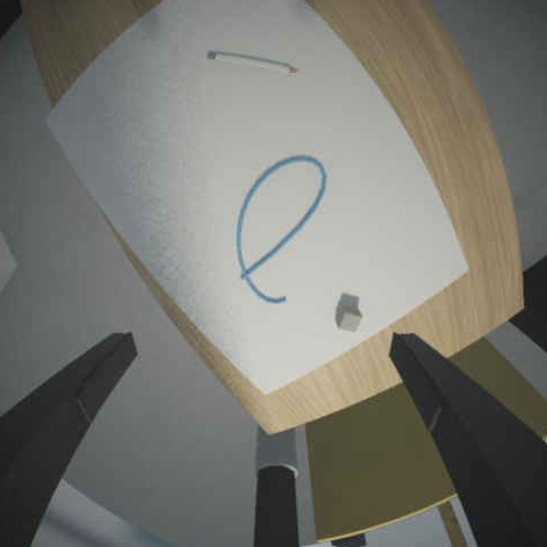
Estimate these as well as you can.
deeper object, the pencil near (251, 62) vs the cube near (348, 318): The cube.
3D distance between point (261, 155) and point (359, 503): 24.2 in.
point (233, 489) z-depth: 79.0 in.
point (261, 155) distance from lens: 11.3 in.
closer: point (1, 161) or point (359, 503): Point (359, 503).
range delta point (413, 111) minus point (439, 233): -1.9 in.
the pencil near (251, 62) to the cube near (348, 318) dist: 12.6 in.
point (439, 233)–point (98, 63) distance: 19.8 in.
